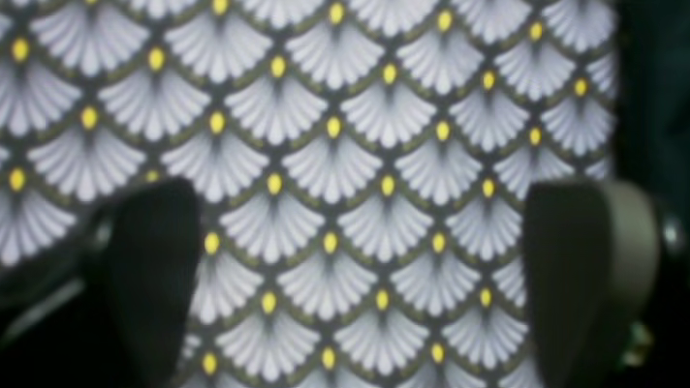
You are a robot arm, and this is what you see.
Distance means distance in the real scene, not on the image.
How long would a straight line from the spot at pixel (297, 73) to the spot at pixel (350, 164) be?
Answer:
0.04 metres
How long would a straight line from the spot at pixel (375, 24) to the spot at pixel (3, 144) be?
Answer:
0.13 metres
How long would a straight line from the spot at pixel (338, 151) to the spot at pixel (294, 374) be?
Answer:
0.08 metres
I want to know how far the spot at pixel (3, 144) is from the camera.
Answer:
0.17 metres
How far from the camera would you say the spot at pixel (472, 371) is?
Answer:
0.18 metres
